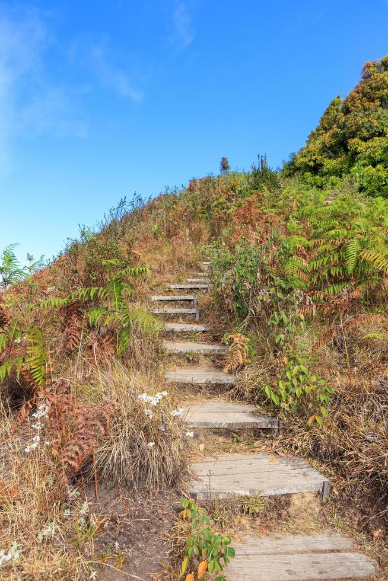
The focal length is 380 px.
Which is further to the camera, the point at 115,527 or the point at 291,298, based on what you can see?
the point at 291,298

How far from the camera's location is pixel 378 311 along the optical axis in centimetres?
478

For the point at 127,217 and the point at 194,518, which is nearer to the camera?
the point at 194,518

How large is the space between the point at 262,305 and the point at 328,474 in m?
1.92

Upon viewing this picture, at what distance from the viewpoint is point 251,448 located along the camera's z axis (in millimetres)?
3695

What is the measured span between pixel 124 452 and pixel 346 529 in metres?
1.81

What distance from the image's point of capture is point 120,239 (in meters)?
7.27

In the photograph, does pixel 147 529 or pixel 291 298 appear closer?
pixel 147 529

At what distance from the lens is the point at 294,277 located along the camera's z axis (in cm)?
440

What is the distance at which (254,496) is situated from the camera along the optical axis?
3.02m

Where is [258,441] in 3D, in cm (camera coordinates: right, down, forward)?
(64, 150, 375)

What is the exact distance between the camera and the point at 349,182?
39.2 ft

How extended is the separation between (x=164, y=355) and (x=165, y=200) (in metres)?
7.63

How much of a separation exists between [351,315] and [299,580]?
2.94 m

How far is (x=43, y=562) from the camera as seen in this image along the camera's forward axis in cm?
228

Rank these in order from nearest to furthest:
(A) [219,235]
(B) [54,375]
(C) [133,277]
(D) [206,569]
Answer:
1. (D) [206,569]
2. (B) [54,375]
3. (C) [133,277]
4. (A) [219,235]

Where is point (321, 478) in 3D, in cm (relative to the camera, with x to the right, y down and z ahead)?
(107, 158, 318)

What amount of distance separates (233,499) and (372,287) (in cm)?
337

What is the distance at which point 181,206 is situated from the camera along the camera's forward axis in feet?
33.5

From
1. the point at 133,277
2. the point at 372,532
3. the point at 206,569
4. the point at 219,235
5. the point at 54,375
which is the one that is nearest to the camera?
the point at 206,569

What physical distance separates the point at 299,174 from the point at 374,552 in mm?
15622

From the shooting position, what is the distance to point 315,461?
3.46 meters

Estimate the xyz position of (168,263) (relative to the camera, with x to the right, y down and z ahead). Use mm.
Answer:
(-516, -540, 7570)
